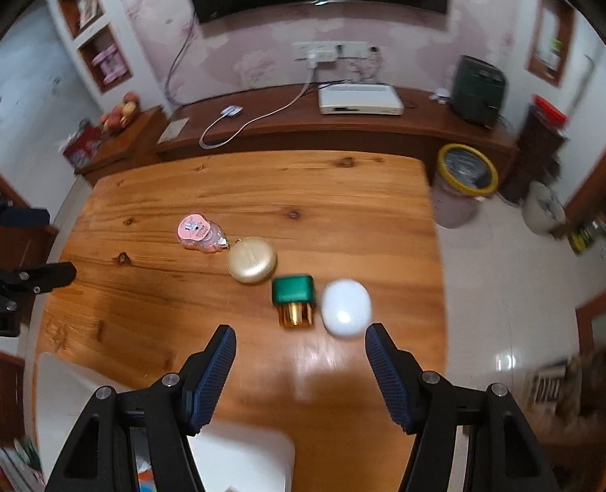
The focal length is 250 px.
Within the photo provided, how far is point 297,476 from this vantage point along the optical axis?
15.5cm

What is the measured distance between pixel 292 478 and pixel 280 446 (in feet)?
0.120

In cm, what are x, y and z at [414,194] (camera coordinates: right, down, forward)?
(14.3, -6.8, 29.6)

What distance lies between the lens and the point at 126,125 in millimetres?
938

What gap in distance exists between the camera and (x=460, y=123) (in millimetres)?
826

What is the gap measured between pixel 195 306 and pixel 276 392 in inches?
4.99

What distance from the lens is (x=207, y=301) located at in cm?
25.2

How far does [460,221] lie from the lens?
931 millimetres

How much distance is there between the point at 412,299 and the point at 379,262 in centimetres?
5.2

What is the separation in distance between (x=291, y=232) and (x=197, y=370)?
0.218m

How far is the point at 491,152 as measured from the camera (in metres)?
0.804

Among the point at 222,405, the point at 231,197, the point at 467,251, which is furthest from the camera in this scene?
the point at 467,251

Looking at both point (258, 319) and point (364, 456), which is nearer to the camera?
point (364, 456)

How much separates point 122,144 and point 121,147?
3.4 centimetres

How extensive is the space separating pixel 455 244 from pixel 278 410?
103.0cm

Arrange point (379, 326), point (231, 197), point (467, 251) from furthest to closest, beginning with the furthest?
1. point (467, 251)
2. point (231, 197)
3. point (379, 326)

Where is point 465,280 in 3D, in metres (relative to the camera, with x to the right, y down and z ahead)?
(0.661, 0.128, 0.860)

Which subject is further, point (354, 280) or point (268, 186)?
point (268, 186)

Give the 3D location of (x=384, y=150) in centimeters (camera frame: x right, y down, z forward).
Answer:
(33.6, -39.9, 94.5)

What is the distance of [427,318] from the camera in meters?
0.219

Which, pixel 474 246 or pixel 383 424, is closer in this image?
pixel 383 424

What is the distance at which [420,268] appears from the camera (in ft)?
0.807

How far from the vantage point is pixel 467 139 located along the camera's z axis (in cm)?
79.0
